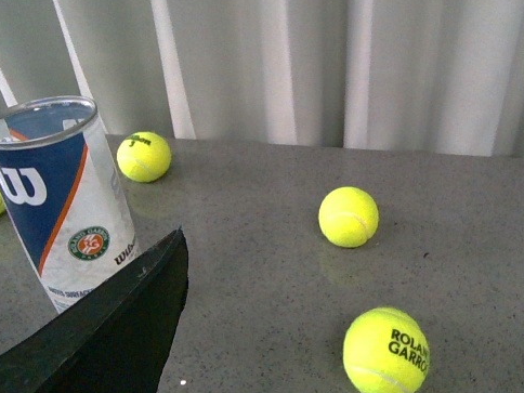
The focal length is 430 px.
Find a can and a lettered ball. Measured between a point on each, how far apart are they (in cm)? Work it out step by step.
Can: pixel (47, 148), depth: about 27.1 cm
Lettered ball: pixel (143, 156), depth: about 57.0 cm
Gap in the image plane: about 6.5 cm
Depth gap = 57.0 - 27.1 = 29.9 cm
Distance = sqrt(gap in the image plane^2 + depth gap^2) = sqrt(6.5^2 + 29.9^2) = 30.6 cm
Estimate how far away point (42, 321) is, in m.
0.41
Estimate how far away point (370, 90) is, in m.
0.63
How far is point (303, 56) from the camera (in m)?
0.62
